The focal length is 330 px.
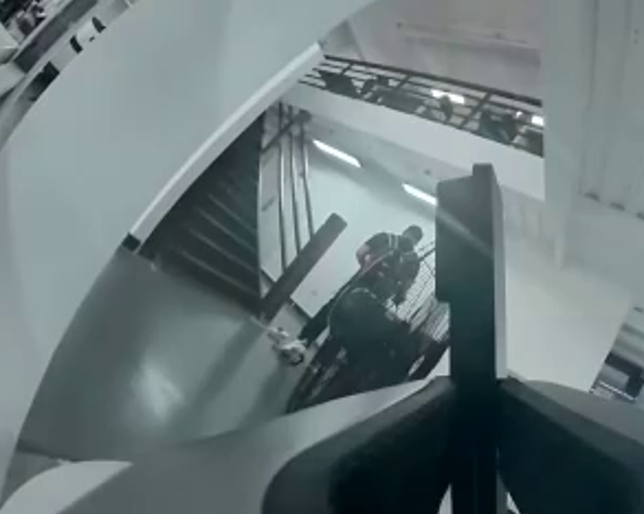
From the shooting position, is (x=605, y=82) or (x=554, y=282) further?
(x=554, y=282)

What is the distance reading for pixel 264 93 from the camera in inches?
97.09

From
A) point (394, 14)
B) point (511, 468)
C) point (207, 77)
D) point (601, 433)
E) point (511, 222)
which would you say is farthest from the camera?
point (394, 14)

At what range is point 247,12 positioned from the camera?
0.453m

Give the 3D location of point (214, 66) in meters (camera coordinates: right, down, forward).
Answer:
(-0.180, -0.274, 0.484)

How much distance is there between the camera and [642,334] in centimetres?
281.7

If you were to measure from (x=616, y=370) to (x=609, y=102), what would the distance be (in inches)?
176.50

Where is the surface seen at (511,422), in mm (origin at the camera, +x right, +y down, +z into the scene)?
(53, 54, 87)

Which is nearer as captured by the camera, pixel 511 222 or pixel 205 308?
pixel 205 308

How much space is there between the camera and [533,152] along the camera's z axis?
2712 millimetres

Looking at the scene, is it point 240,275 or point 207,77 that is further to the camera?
point 240,275

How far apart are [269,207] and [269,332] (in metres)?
1.749

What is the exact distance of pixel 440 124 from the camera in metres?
3.279

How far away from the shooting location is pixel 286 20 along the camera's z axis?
49.4 cm

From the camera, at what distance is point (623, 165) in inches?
63.48

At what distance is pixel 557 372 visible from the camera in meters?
2.709

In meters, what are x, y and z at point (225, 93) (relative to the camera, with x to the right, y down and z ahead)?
(-0.168, -0.251, 0.524)

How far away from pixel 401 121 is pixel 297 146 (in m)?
1.827

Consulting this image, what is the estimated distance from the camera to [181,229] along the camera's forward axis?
9.980ft

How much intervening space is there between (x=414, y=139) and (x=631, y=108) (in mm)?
2360

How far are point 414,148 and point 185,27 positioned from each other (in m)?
3.281

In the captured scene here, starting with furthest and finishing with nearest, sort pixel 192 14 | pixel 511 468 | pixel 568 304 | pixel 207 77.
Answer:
pixel 568 304 > pixel 207 77 > pixel 192 14 > pixel 511 468

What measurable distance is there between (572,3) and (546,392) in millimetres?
1764
